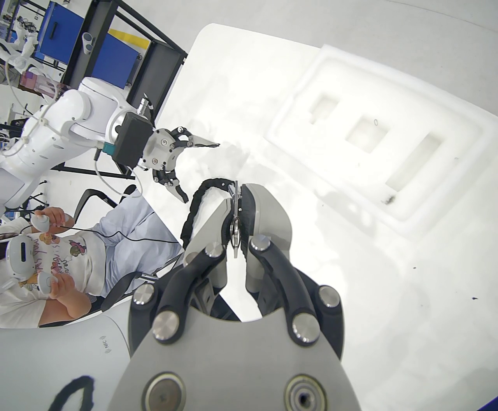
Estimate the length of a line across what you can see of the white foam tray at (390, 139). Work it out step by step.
Real size ~ 21.0 cm
Edges: (341, 191), (418, 79)
Size in pixels = sqrt((418 - 341)**2 + (191 - 79)**2) = 136 px
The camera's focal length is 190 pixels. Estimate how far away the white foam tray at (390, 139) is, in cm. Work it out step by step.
Distance = focal length * real size / size in pixels = 190 * 21.0 / 136 = 29.3 cm
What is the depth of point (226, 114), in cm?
49.6
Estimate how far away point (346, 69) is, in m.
0.319
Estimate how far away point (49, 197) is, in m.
3.488
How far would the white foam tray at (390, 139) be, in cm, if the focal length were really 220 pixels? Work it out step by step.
Distance = focal length * real size / size in pixels = 220 * 21.0 / 136 = 34.0 cm
